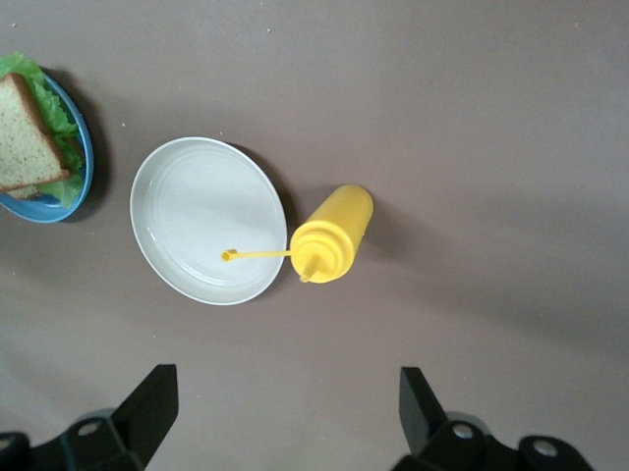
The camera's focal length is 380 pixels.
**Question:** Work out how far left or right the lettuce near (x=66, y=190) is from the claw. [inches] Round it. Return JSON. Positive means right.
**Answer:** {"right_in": -12}

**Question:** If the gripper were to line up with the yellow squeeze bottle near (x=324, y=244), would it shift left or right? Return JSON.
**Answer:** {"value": "right"}

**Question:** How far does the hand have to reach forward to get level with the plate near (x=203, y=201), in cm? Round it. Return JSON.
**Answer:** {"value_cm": 29}

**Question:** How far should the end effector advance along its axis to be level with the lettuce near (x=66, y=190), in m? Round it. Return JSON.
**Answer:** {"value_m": 0.31}

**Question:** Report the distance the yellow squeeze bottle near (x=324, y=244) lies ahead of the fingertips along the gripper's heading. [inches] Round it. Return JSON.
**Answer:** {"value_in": 4}

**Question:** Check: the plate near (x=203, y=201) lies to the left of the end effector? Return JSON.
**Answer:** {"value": true}

